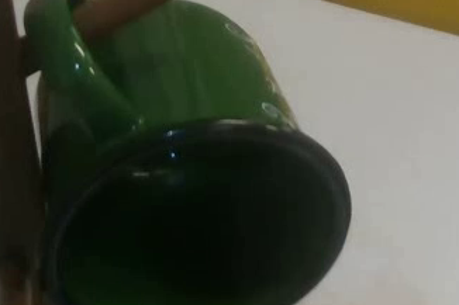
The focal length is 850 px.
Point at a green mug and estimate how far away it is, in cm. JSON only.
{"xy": [197, 214], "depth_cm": 29.8}
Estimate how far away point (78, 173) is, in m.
0.220
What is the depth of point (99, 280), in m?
0.264
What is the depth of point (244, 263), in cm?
28.8
